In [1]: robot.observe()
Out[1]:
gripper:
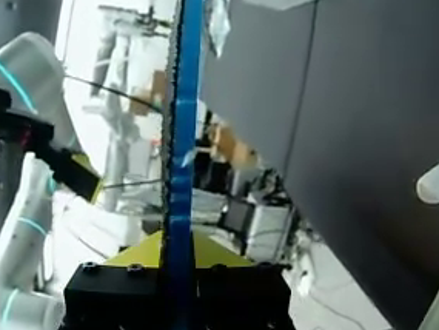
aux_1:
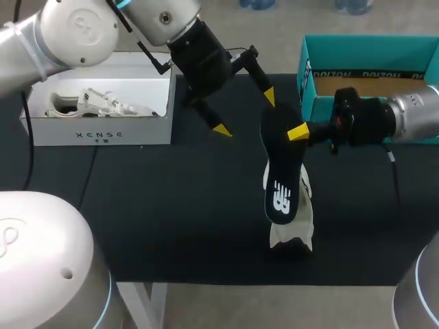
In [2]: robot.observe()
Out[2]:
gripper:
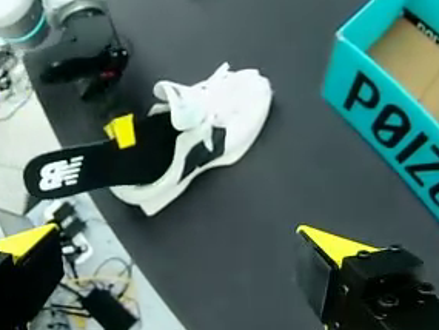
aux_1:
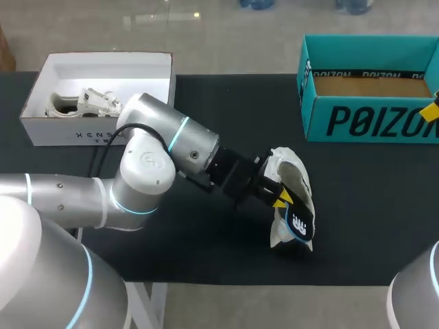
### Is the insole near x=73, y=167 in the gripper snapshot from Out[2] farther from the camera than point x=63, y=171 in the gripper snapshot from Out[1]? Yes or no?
yes

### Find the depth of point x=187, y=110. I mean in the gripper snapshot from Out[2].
40.3 cm

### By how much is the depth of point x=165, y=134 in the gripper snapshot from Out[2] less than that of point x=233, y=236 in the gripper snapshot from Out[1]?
177.2 cm

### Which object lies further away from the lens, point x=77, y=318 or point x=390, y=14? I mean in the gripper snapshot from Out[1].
point x=390, y=14

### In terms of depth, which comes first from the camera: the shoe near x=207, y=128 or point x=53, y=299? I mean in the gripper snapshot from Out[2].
the shoe near x=207, y=128

